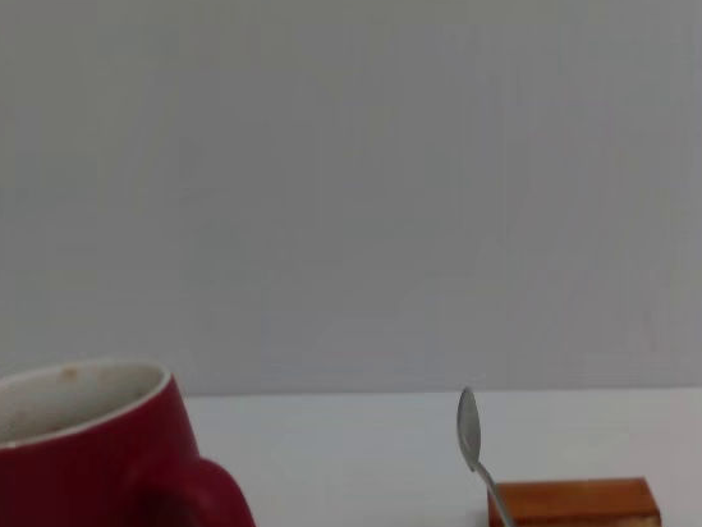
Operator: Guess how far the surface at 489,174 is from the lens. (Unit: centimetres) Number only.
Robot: 43.1
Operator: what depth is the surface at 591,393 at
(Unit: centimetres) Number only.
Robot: 44.3
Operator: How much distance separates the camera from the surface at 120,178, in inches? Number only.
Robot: 18.9
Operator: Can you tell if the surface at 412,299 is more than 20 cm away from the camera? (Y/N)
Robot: Y.
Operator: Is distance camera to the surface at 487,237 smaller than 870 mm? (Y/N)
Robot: Y.
